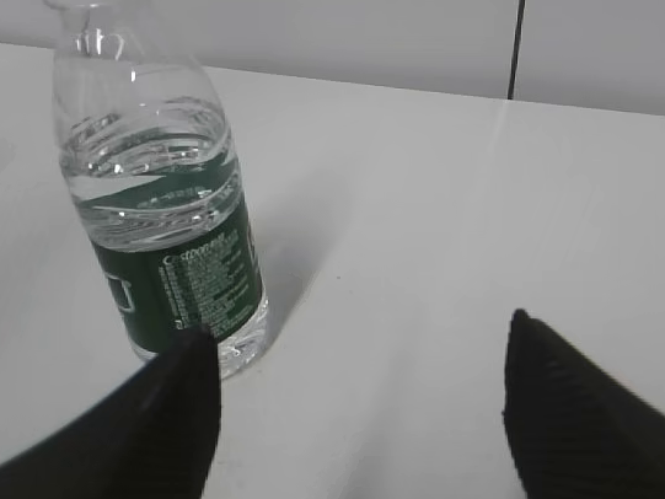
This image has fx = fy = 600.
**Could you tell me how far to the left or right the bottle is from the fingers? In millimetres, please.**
left by 64

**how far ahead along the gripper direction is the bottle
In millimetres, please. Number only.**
89

